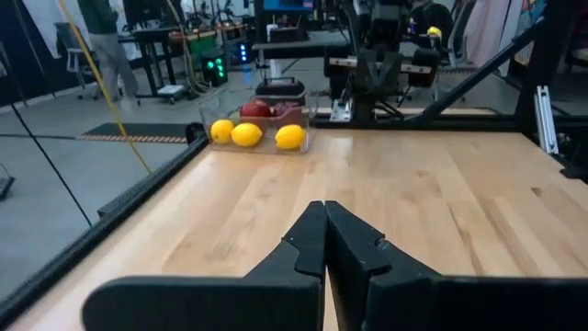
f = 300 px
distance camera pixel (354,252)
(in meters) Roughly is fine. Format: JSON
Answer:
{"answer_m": 0.07}
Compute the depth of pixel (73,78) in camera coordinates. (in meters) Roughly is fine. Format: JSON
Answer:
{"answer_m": 4.95}
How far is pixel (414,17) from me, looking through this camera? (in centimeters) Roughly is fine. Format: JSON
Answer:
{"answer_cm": 56}
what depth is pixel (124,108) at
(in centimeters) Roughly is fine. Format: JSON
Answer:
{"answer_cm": 421}
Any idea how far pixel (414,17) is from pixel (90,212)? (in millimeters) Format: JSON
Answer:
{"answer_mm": 2236}
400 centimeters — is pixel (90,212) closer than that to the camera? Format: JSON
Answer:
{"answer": true}
